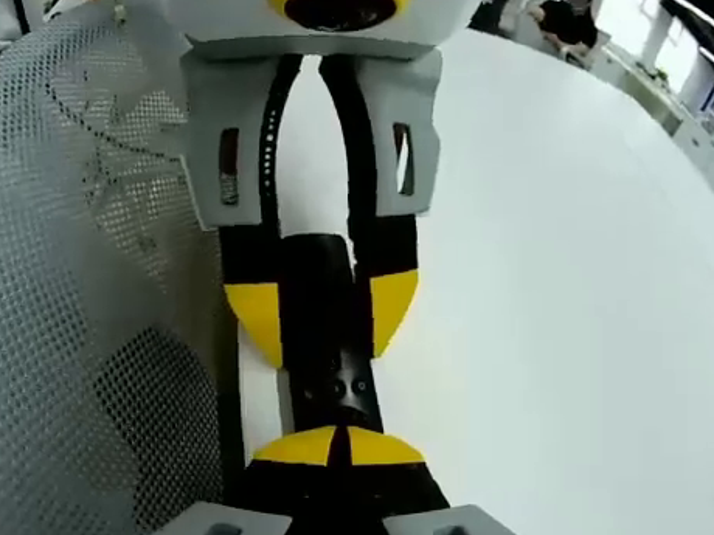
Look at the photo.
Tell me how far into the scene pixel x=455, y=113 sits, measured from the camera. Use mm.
310 millimeters
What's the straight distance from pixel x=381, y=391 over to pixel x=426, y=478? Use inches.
3.1 inches
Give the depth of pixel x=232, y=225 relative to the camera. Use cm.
11.8 centimeters
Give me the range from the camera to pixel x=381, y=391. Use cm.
15.0 centimeters
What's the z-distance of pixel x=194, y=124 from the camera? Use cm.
10.1 centimeters
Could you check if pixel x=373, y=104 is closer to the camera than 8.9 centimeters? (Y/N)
N
